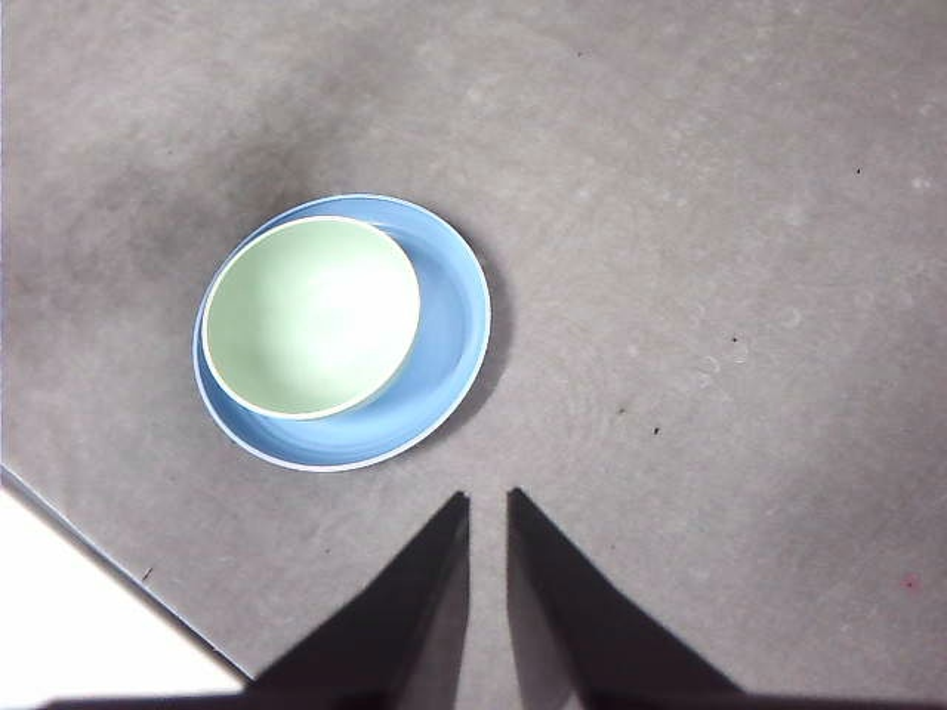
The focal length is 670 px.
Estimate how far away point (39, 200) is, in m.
0.539
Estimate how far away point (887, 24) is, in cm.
52.3
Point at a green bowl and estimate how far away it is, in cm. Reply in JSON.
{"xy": [314, 309], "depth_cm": 46.1}
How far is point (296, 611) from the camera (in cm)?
40.3
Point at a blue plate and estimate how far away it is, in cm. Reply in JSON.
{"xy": [366, 435], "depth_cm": 42.9}
